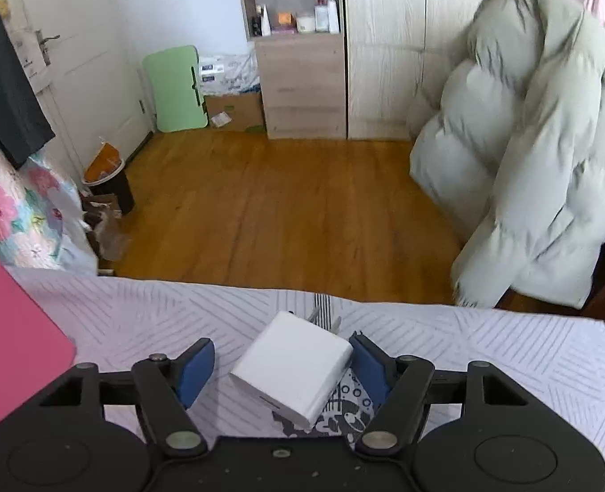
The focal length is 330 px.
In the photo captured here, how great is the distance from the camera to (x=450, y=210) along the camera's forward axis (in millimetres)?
746

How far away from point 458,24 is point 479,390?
1796mm

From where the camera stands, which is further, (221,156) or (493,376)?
(221,156)

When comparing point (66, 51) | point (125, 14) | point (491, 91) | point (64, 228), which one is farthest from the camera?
point (125, 14)

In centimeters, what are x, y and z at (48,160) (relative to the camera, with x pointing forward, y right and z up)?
(78.7, -78.7, 29.0)

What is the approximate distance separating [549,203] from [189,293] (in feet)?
1.82

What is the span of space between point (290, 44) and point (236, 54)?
1.411 ft

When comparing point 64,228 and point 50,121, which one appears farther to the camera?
point 50,121

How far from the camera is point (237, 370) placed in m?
0.12

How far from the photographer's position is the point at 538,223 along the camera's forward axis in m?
0.46

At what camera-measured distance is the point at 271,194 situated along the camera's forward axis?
148.2 centimetres

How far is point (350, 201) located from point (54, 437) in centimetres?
142.0

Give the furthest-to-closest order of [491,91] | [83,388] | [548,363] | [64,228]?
[64,228]
[491,91]
[548,363]
[83,388]

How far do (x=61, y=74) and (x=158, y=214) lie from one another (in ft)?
3.06

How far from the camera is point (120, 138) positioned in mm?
1753

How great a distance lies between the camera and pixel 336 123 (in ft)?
5.78

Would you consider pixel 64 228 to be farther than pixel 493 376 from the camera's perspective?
Yes

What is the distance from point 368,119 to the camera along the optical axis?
5.628 feet

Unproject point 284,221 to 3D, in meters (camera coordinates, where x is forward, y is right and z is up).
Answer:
(1.343, -0.074, 0.100)

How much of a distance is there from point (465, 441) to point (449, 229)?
1.35 m

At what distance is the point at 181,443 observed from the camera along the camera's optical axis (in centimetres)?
5.1

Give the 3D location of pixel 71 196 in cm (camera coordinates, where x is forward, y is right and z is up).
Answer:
(92.6, -78.5, 18.6)

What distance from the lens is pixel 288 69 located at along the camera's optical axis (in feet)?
5.12
